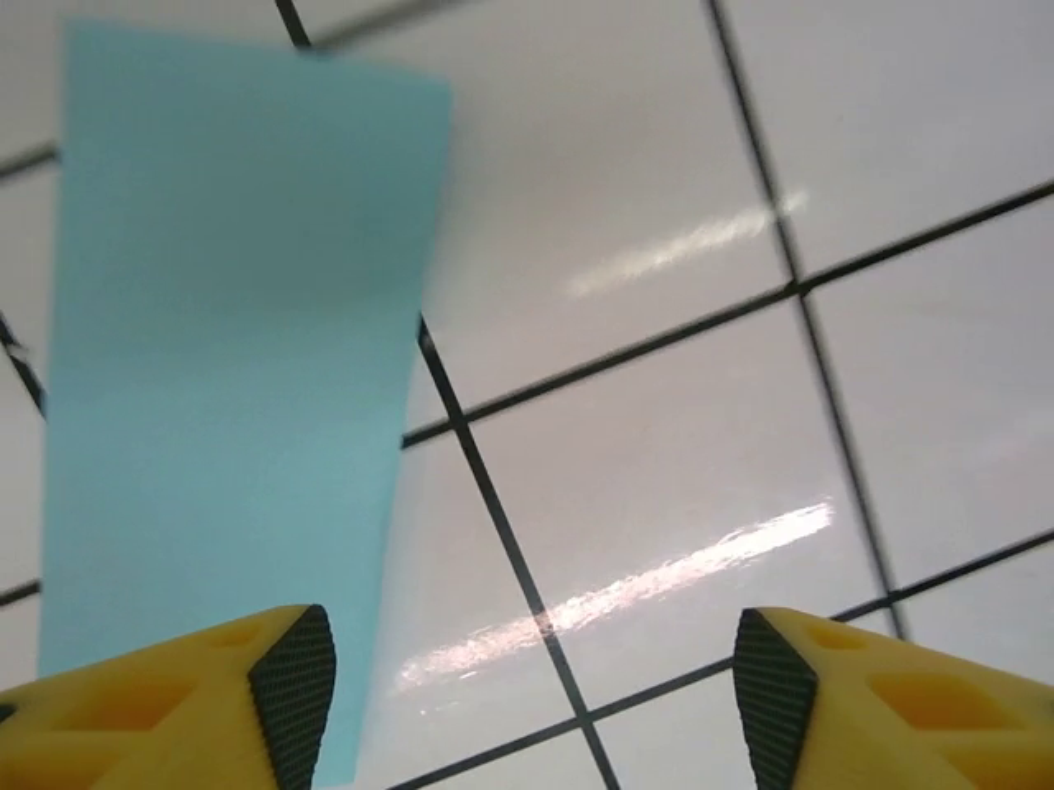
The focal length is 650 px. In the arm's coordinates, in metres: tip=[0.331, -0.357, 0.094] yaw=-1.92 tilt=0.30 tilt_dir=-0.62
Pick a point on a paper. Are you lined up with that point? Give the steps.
Paper: pixel (251, 188)
Going straight down, the gripper lands at: (505, 466)
Error right in the image ≈ -0.064 m
Error up in the image ≈ 0.074 m
Image right, in the arm's axes = (cos(yaw), sin(yaw)) = (cos(-1.92), sin(-1.92)) = (-0.342, -0.940)
Image up, in the arm's axes = (-sin(yaw), cos(yaw)) = (0.940, -0.342)
Move = error right × image right + error up × image up = -0.064 × (-0.342, -0.940) + 0.074 × (0.940, -0.342) = (0.091, 0.035) m
New position = tip + move = (0.331, -0.357) + (0.091, 0.035) = (0.422, -0.322) m
Length of the move = √(0.091² + 0.035²) = 0.097 m
Lined up (within 0.02 m)? 0.097 ≥ 0.02, so no
